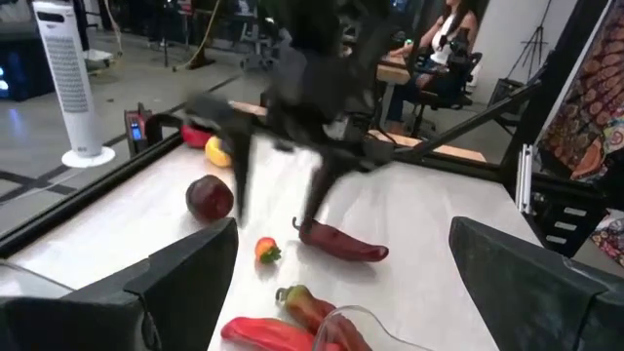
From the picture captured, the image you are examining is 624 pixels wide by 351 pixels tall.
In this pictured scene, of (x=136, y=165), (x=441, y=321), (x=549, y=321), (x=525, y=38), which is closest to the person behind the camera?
(x=549, y=321)

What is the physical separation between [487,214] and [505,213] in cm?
4.9

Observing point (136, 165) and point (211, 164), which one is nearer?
point (136, 165)

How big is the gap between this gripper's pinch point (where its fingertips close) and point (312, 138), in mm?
167

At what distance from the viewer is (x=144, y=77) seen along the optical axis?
143.81 inches

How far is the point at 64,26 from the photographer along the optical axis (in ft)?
5.31

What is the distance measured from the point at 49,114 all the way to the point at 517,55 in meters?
5.56

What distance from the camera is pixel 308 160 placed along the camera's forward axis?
693 millimetres

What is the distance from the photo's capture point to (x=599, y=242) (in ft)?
7.12

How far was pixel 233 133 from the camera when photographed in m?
0.24

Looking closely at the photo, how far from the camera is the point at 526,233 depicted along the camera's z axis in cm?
57.8

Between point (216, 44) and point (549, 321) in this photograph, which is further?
point (216, 44)

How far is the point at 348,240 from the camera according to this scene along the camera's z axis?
1.430 ft

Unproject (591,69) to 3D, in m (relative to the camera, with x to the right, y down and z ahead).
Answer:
(2.504, -0.985, 2.833)

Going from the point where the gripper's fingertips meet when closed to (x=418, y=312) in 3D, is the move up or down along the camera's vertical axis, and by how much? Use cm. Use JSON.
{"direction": "down", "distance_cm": 14.7}

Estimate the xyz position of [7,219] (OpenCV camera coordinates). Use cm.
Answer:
(-149.4, 20.2, 151.8)

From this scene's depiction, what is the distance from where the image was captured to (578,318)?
0.199 feet

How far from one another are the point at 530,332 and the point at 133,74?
14.491 ft

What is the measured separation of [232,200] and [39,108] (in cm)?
310.3

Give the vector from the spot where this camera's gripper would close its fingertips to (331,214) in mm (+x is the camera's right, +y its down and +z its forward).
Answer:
(17, 43, 426)

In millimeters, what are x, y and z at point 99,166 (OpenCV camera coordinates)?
(-1380, -78, 2006)

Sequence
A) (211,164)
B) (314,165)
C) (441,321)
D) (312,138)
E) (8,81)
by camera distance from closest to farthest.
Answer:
(312,138) → (441,321) → (211,164) → (314,165) → (8,81)

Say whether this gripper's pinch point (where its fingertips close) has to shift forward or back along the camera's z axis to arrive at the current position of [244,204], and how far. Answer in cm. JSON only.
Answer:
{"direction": "forward", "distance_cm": 13.9}

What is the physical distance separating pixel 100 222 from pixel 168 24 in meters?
5.06

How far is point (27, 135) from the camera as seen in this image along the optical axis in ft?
7.29

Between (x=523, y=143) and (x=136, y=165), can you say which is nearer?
(x=136, y=165)

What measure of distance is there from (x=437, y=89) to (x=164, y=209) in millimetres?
2183
